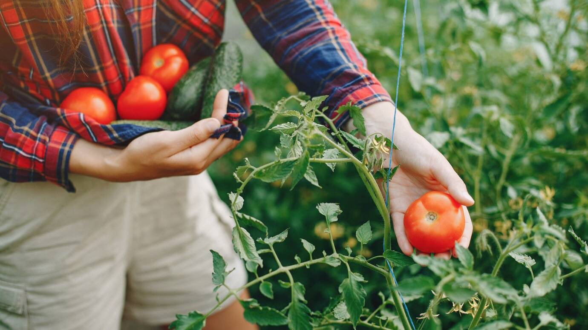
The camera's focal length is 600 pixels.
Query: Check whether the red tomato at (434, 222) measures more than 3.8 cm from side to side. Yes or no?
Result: Yes.
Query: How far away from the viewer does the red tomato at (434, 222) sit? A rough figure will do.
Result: 69 cm.
